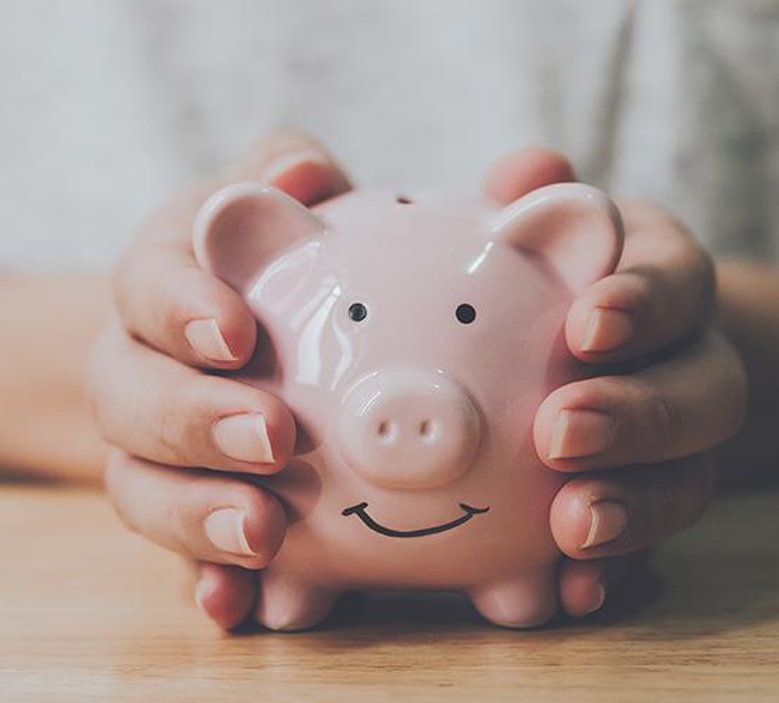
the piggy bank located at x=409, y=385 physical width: 0.069 m
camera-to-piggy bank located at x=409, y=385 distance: 0.313 m
